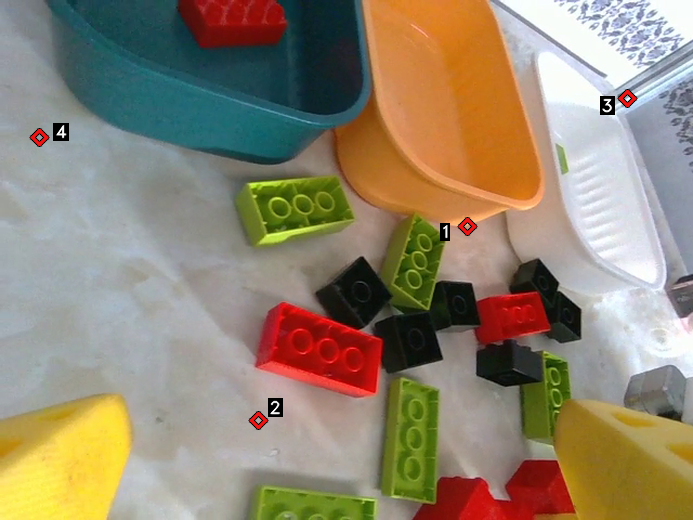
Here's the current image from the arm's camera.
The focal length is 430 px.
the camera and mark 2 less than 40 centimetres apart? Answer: yep
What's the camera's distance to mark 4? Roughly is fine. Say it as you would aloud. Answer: twenty centimetres
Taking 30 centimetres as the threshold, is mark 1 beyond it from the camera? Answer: yep
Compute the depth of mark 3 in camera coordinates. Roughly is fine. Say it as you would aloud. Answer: seventy-seven centimetres
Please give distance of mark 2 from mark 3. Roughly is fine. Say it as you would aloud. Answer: eighty-nine centimetres
